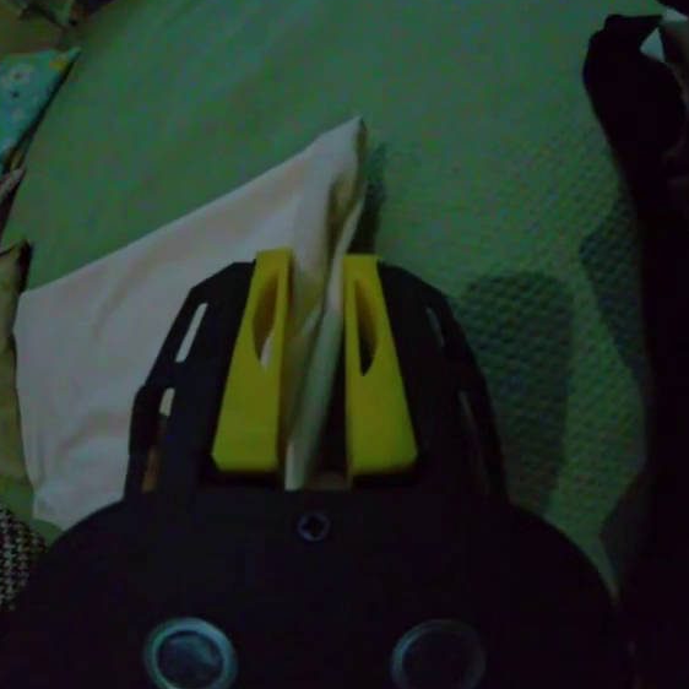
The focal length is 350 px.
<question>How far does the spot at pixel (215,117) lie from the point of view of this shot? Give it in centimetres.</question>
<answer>That's 37.9 cm.</answer>
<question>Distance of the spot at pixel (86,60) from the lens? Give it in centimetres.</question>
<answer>Estimated at 78.8 cm.</answer>
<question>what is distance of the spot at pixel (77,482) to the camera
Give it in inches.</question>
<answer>It's about 15.3 in away.</answer>
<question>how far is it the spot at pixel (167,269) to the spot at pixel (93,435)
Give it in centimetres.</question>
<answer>It comes to 24.6 cm.</answer>
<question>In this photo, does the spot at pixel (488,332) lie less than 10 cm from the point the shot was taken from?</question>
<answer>no</answer>
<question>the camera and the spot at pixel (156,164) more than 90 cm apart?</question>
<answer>no</answer>
